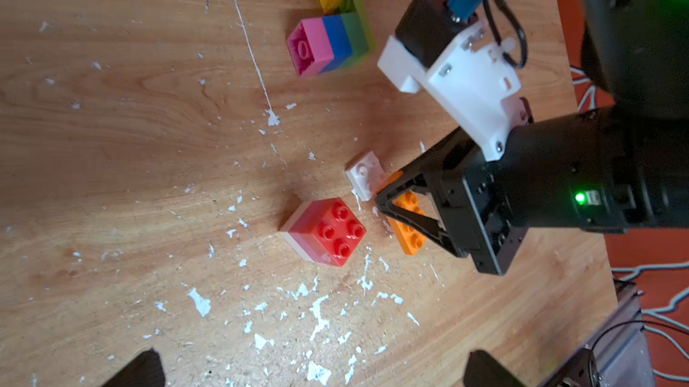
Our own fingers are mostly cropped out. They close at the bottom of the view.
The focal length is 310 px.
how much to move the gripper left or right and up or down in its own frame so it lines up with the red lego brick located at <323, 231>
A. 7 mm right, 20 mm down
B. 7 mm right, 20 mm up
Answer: A
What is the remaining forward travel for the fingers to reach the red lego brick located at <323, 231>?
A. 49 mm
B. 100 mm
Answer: B
